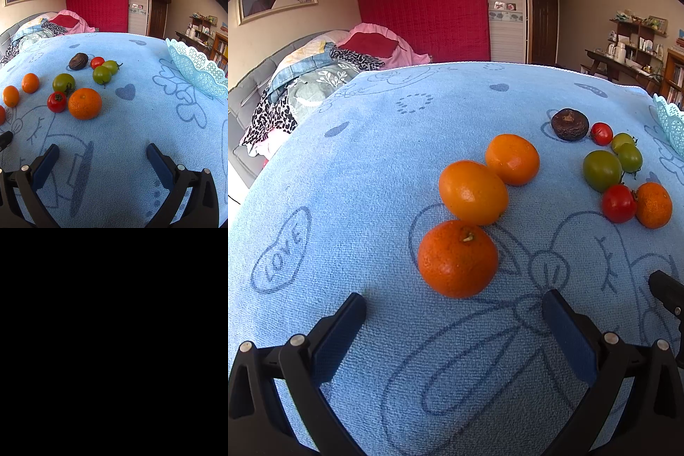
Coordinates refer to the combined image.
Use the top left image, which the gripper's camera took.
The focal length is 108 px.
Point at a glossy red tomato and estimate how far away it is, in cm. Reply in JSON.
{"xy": [56, 101], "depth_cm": 12.5}
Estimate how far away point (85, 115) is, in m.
0.116
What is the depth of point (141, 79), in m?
0.172
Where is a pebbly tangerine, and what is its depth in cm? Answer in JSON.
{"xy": [85, 103], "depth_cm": 11.2}
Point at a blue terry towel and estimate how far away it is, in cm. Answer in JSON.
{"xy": [120, 122], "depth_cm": 12.8}
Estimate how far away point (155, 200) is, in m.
0.072
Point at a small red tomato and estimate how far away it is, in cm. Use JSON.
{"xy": [96, 62], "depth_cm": 18.1}
